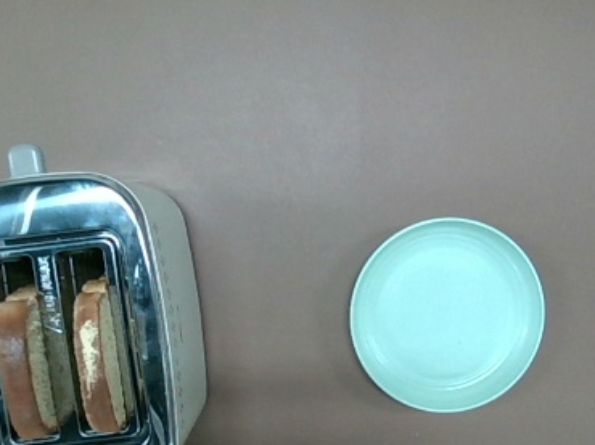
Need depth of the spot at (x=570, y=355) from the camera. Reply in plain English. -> The spot at (x=570, y=355) appears at a camera distance of 63.6 centimeters.
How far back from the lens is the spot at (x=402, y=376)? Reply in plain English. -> The depth at the spot at (x=402, y=376) is 62.8 centimeters.
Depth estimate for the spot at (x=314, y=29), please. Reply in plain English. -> The spot at (x=314, y=29) is at a depth of 63.7 centimeters.
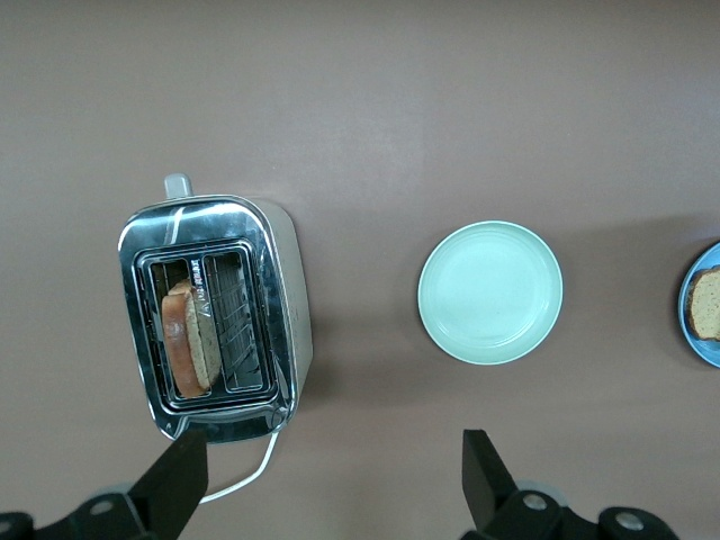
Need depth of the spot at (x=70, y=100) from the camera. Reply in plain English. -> The spot at (x=70, y=100) appears at a camera distance of 56.4 centimeters.
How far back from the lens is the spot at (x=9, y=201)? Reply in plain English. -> The depth at the spot at (x=9, y=201) is 58.0 centimeters.
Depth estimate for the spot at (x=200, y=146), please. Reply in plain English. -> The spot at (x=200, y=146) is at a depth of 57.6 centimeters.
